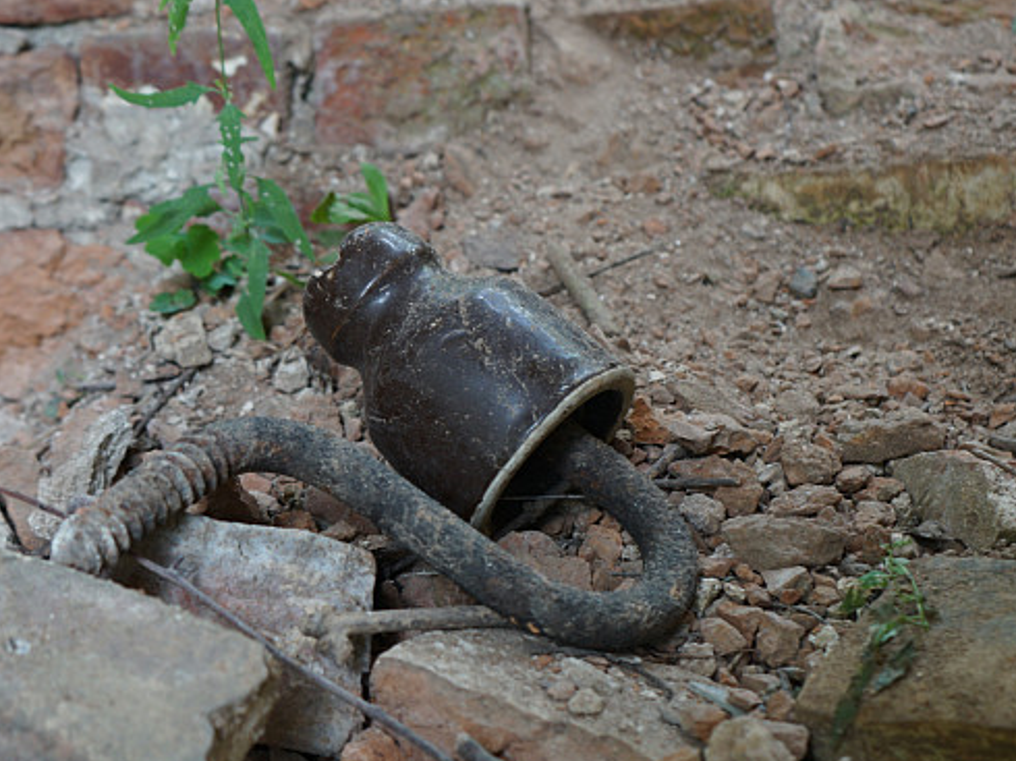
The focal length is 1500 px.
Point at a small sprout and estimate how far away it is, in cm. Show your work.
Pixel: (884, 629)
Edge pixels: (838, 743), (909, 540)
Size in pixels = √((909 − 838)² + (743 − 540)²) = 215 px
True size ≈ 7.3 cm
Distance from the camera = focal length × true size ÷ size in pixels = 1500 × 7.3 ÷ 215 = 50.9 cm
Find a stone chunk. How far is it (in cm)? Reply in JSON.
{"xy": [36, 726], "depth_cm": 46.4}
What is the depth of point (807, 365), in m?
0.65
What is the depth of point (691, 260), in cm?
71.0
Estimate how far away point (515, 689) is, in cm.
51.5
